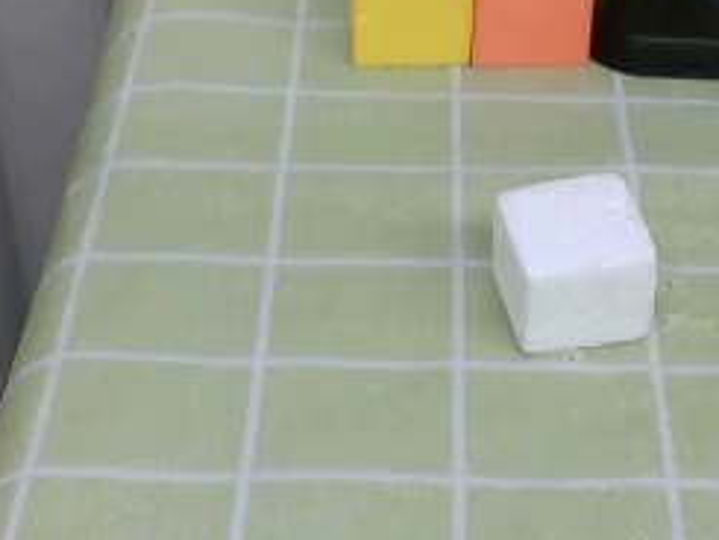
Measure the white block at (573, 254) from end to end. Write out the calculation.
Real size ≈ 4.1 cm
Edges: (563, 179), (586, 345)
Apparent size = sqrt((586 - 563)^2 + (345 - 179)^2) = 168 px
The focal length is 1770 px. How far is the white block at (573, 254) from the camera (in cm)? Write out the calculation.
Depth = focal length * real size / apparent size = 1770 * 4.1 / 168 = 43.2 cm
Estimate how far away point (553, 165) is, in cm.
48.9
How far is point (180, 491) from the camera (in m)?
0.388
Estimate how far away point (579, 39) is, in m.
0.525
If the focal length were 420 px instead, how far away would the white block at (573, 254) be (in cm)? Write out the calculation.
Depth = focal length * real size / apparent size = 420 * 4.1 / 168 = 10.2 cm
